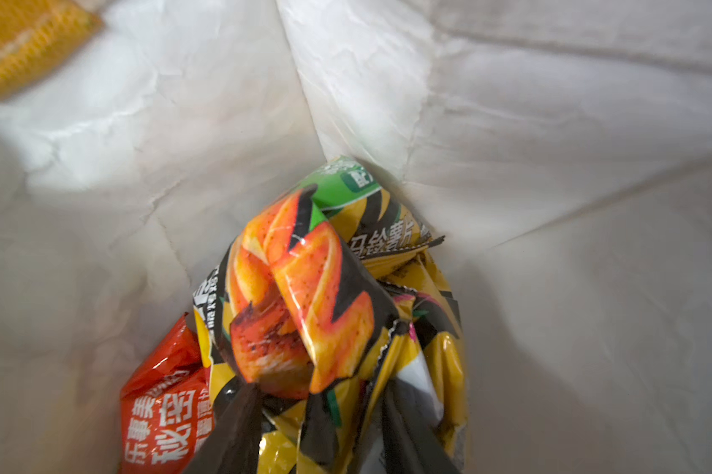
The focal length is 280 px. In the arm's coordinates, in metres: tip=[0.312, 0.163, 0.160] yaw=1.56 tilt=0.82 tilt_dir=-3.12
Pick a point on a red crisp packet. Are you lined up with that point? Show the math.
Red crisp packet: at (166, 416)
Where the gripper would land if lowered straight down: (318, 402)
Gap right in the image ~ -0.073 m
Gap up in the image ~ -0.011 m
Image right, in the arm's axes = (cos(yaw), sin(yaw)) = (cos(1.56), sin(1.56)) = (0.011, 1.000)
Image up, in the arm's axes = (-sin(yaw), cos(yaw)) = (-1.000, 0.011)
Move = gap right * image right + gap up * image up = -0.073 * (0.011, 1.000) + (-0.011) * (-1.000, 0.011) = (0.010, -0.073) m
New position = tip + move = (0.312, 0.163) + (0.010, -0.073) = (0.322, 0.090) m
Length of the move = sqrt(0.010**2 + (-0.073)**2) = 0.074 m
Lined up (within 0.02 m)? 0.074 >= 0.02, so no
